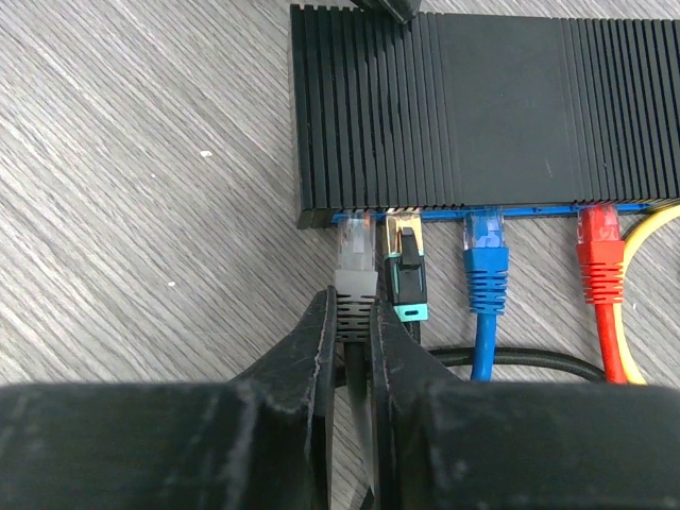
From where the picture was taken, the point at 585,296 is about 16.0 cm away.
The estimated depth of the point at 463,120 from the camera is 14.5 cm.
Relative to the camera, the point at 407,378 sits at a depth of 8.2 cm.
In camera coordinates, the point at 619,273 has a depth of 15.6 cm.
